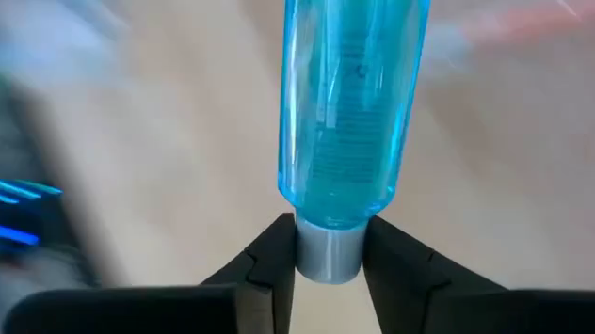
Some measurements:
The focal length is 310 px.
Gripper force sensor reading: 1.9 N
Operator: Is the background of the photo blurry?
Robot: Yes, the background is blurry.
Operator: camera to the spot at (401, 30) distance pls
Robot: Roughly 6.9 centimeters.
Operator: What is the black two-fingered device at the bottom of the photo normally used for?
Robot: It is used for gripping and holding objects.
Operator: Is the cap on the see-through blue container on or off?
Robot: The cap is on.
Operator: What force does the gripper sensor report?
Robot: The gripper sensor reports a force of 1.9 N.
